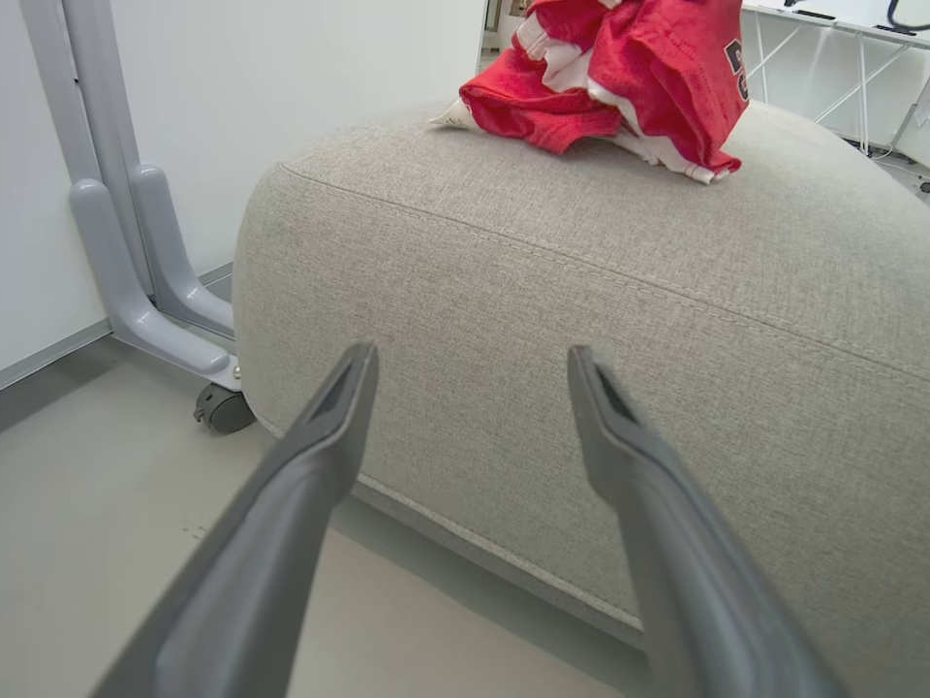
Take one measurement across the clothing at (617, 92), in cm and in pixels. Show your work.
True span ≈ 17.4 cm
Edge pixels: (459, 92), (748, 92)
Span in the image = 748 - 459 = 289 px
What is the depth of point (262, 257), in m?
0.327
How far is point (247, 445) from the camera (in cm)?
51.9
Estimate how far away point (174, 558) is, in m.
0.406
